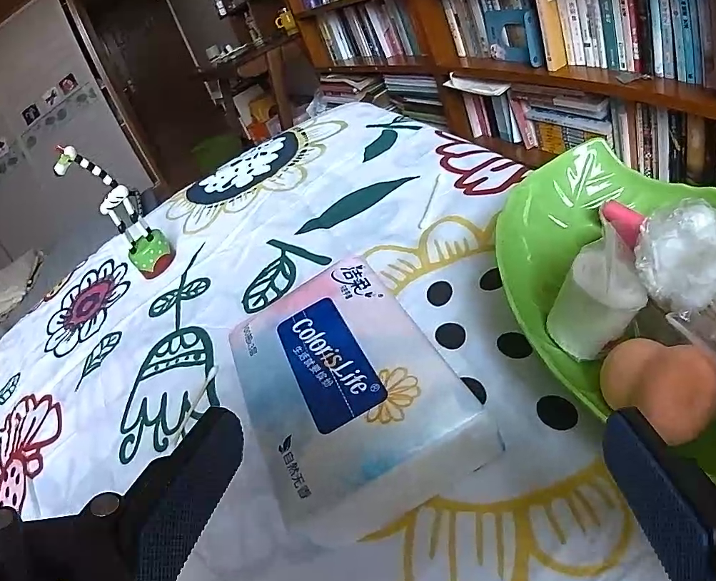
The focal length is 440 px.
Please verify whether the lens is less than 30cm from the pink-capped white tube at 595,301.
yes

Camera-to-tissue pack at 359,380 range? Answer in centimeters. Round it.
The depth is 18cm.

From the camera, how far is the spot at 253,116? Answer in centimeters. Round it.
About 268cm from the camera.

Compared to the spot at 275,322, how much farther from the lens is the spot at 515,71? Answer in centimeters. Round it.
63cm farther.

